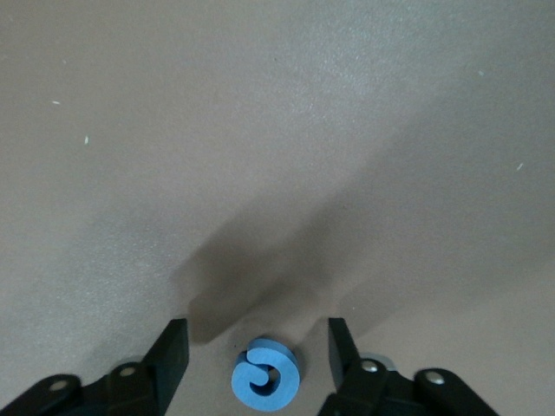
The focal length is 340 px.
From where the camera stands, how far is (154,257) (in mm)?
156

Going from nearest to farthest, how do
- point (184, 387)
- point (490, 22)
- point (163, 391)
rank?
point (163, 391), point (490, 22), point (184, 387)

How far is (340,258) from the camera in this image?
0.513 ft

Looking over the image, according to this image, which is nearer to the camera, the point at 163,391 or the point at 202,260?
the point at 163,391

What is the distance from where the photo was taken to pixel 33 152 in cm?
15.0

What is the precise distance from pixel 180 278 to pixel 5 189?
0.293 feet

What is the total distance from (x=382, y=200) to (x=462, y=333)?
0.251 ft

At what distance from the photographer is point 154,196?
15.3cm

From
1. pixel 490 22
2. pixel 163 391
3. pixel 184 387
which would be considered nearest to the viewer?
pixel 163 391

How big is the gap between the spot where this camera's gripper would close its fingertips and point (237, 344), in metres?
0.01

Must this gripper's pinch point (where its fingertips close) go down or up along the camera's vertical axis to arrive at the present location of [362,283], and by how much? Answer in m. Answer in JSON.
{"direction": "up", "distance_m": 0.025}

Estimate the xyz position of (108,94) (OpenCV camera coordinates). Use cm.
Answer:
(-7.5, -5.1, 14.7)

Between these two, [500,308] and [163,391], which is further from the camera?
[500,308]

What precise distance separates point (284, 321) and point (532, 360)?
0.402 feet

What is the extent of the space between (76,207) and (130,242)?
0.095 feet

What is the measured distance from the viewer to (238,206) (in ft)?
0.50

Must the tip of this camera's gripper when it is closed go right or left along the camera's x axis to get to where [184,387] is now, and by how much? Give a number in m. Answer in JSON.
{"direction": "left", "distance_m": 0.036}

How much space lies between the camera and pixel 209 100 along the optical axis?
148 mm

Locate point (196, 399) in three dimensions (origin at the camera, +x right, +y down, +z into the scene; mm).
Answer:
(-41, 94, 165)

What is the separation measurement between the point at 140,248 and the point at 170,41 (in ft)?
0.31

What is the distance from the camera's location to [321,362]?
0.16 metres

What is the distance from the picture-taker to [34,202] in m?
0.15

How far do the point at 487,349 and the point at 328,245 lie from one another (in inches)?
3.71

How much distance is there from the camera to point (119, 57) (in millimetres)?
145

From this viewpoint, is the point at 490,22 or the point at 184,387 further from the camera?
the point at 184,387

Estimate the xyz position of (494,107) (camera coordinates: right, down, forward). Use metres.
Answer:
(0.096, -0.045, 0.148)

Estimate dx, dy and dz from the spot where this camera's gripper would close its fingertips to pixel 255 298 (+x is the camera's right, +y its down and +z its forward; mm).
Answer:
(-1, -18, -5)
